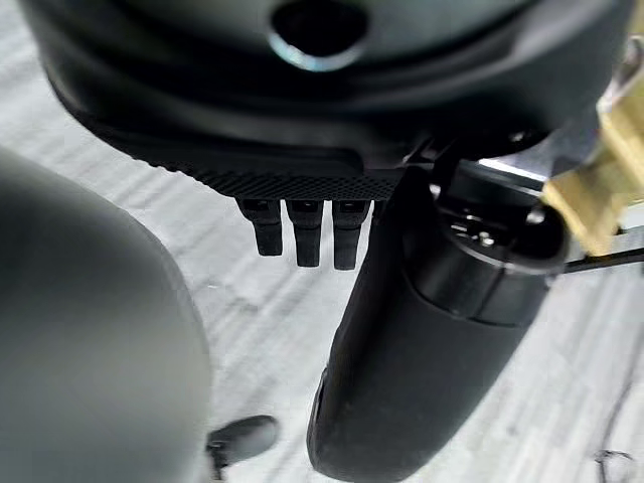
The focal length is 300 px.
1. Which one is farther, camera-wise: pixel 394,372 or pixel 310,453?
pixel 310,453
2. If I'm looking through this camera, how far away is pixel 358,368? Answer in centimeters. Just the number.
6
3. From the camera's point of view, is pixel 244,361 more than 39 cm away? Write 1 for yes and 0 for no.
1
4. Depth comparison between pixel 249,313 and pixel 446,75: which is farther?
pixel 249,313
